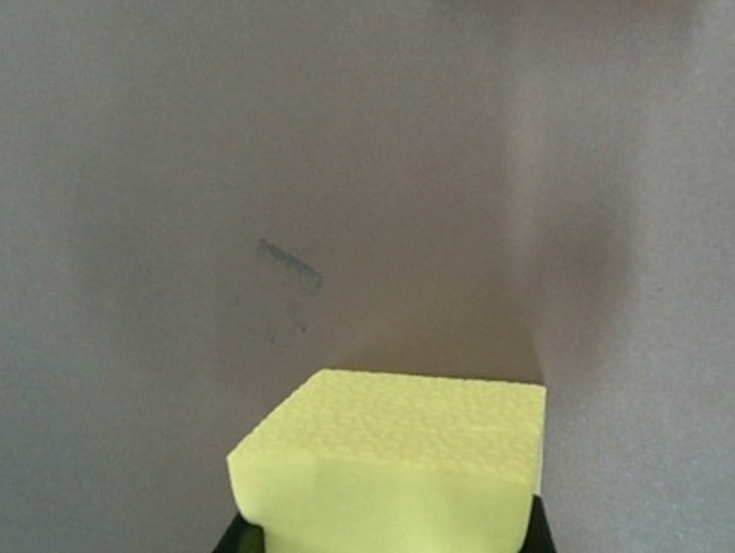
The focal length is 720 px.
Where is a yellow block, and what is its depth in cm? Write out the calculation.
Pixel: (388, 487)
Opposite edges: (266, 546), (519, 546)
Size in pixels = 519 - 266 = 253 px
Real size ≈ 4.7 cm
Depth = focal length · real size / size in pixels = 720 · 4.7 / 253 = 13.4 cm
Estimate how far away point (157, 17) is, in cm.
18.2
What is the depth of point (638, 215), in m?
0.17
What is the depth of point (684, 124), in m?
0.17
